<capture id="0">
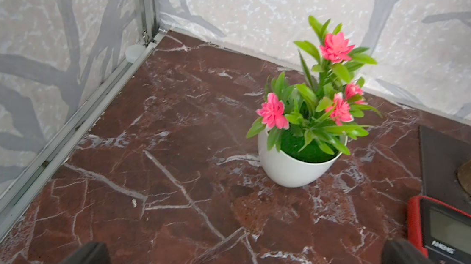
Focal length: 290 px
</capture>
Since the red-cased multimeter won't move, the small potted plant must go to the right in the image to meet it.
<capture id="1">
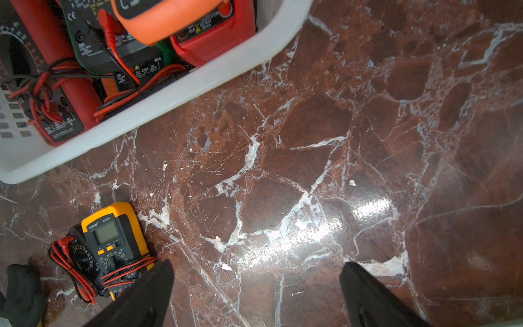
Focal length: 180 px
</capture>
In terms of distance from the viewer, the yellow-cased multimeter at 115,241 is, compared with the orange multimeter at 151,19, farther.
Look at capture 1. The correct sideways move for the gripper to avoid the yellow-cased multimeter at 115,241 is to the right.
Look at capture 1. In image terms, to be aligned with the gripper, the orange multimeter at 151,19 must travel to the right.
